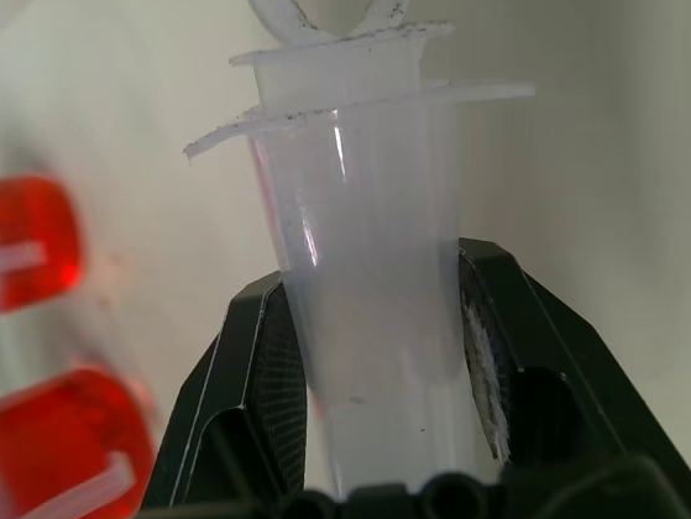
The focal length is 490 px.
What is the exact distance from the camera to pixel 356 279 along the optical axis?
81mm

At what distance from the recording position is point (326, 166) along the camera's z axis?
75 mm

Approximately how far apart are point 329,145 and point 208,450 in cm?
4.6

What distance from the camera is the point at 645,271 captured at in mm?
94

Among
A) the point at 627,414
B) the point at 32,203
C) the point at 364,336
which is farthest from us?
the point at 32,203

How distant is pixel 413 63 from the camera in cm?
7.2

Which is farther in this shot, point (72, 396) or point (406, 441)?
point (72, 396)

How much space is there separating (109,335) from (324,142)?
0.166 metres

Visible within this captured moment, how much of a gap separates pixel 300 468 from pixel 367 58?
0.064m

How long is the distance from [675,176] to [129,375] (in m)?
0.196

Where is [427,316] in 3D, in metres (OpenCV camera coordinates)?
(0.014, 0.010, 0.084)

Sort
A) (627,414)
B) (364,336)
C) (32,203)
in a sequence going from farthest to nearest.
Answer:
(32,203)
(364,336)
(627,414)

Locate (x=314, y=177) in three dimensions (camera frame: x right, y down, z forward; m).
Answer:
(-0.005, -0.013, 0.076)

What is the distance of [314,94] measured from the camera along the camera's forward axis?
73mm

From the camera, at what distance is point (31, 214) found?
196 mm

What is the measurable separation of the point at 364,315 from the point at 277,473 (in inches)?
1.13

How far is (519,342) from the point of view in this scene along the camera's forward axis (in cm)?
6.5

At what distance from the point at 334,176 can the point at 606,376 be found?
0.047 m

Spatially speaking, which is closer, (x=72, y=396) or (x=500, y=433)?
(x=500, y=433)

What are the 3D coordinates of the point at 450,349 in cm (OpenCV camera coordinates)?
(1.9, 1.6, 8.8)

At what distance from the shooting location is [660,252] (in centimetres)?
9.4

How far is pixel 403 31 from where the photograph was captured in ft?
0.231
